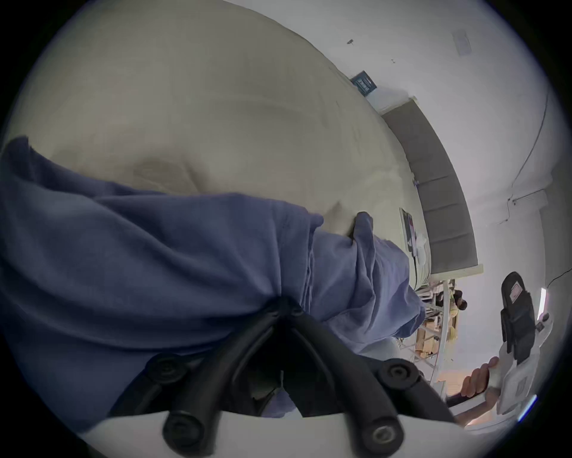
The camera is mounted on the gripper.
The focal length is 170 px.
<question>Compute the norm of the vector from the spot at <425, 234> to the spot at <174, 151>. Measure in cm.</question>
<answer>The straight-line distance between the spot at <425, 234> and the spot at <174, 151> is 93.3 cm.</answer>
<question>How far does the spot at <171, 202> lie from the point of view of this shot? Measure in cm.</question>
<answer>The distance between the camera and the spot at <171, 202> comes out to 7.1 cm.</answer>
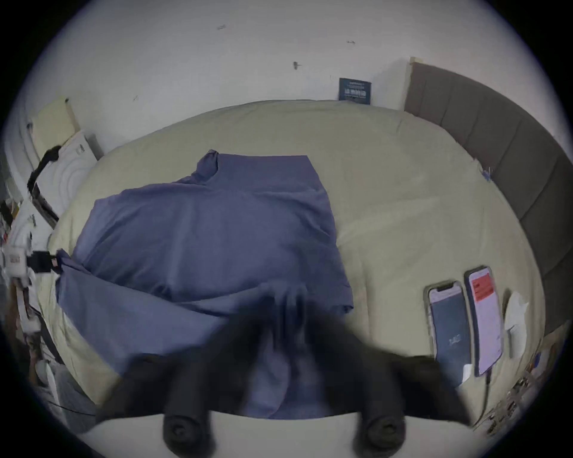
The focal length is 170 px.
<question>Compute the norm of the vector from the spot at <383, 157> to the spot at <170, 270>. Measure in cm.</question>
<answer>The straight-line distance between the spot at <383, 157> and the spot at <170, 270> is 35.6 cm.</answer>
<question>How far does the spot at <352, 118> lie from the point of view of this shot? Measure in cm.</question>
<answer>The distance between the camera and the spot at <352, 118> comes out to 32.3 cm.</answer>
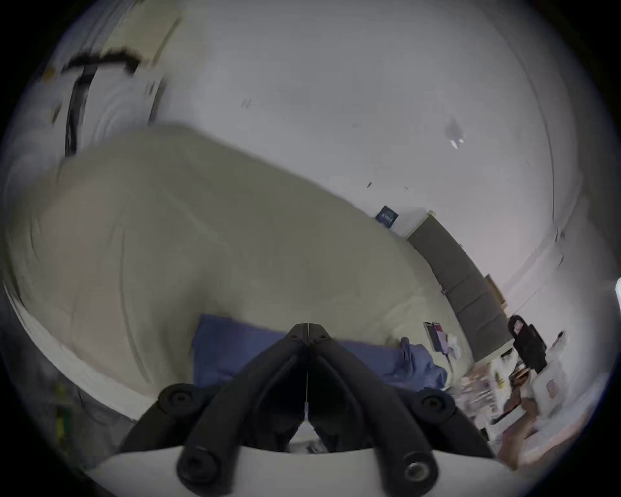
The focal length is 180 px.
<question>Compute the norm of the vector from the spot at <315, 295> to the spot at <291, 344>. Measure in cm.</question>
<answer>The straight-line distance between the spot at <315, 295> and the spot at <291, 344> is 34.5 cm.</answer>
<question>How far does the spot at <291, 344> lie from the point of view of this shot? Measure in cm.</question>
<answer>The distance between the camera and the spot at <291, 344> comes out to 8.5 cm.</answer>
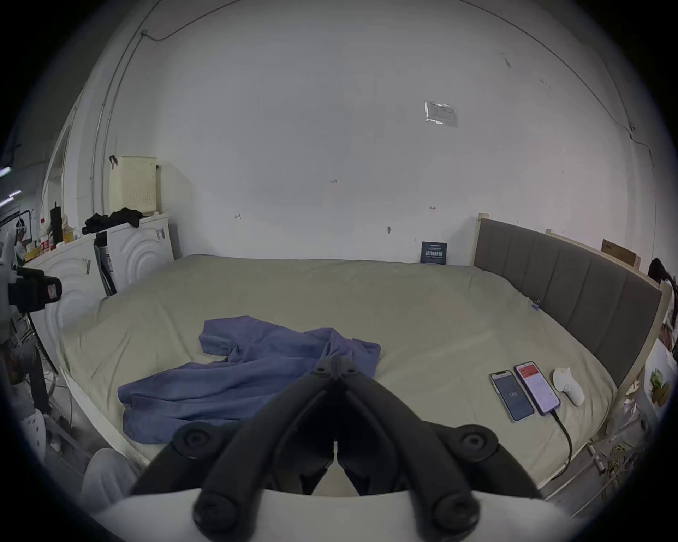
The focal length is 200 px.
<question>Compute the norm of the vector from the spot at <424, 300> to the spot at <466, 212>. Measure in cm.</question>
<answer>The straight-line distance between the spot at <424, 300> and the spot at <466, 212> is 81.3 cm.</answer>
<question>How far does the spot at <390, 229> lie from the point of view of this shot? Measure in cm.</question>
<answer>The distance between the camera and the spot at <390, 229> comes out to 117.2 cm.</answer>
